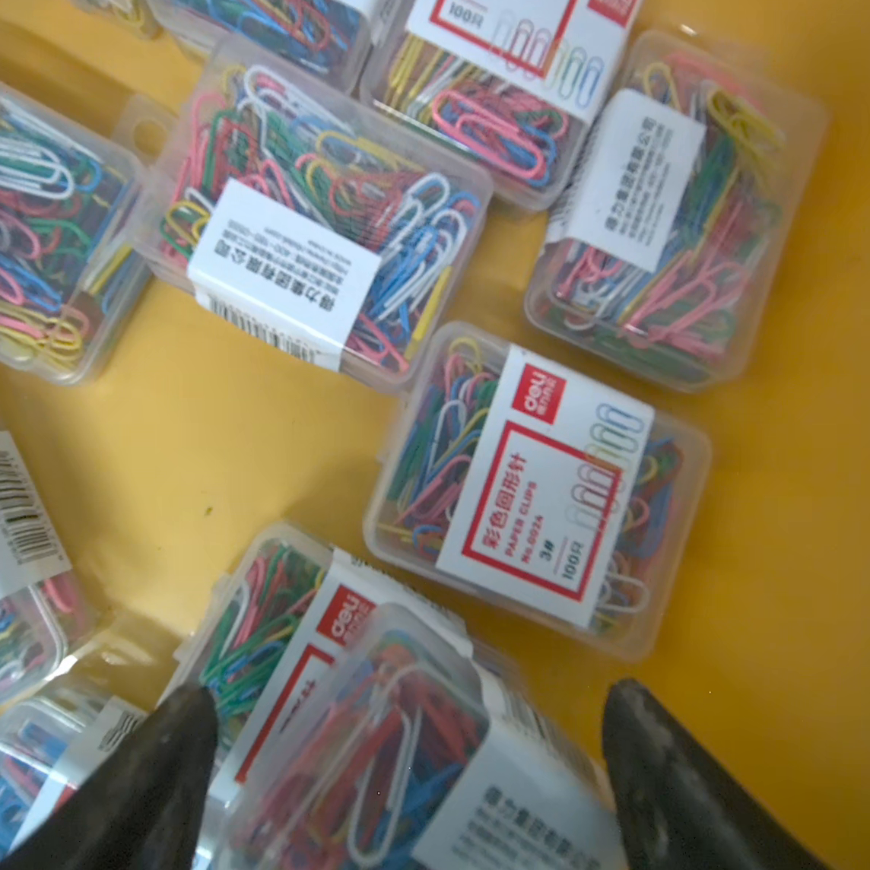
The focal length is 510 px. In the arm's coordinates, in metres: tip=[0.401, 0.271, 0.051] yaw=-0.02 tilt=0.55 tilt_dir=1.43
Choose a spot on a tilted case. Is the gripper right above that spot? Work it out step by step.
Tilted case: at (405, 760)
Where the gripper would land: (410, 707)
Error right in the picture ≈ -0.002 m
Error up in the picture ≈ -0.001 m
Picture right, in the arm's axes = (cos(yaw), sin(yaw)) = (cos(-0.02), sin(-0.02)) = (1.000, -0.020)
Picture up, in the arm's axes = (-sin(yaw), cos(yaw)) = (0.020, 1.000)
Move = error right × picture right + error up × picture up = -0.002 × (1.000, -0.020) + (-0.001) × (0.020, 1.000) = (-0.002, -0.001) m
Goal = tip + move = (0.401, 0.271) + (-0.002, -0.001) = (0.399, 0.270) m
Distance to move = √((-0.002)² + (-0.001)²) = 0.002 m
Lined up (within 0.02 m)? 0.002 < 0.02, so yes
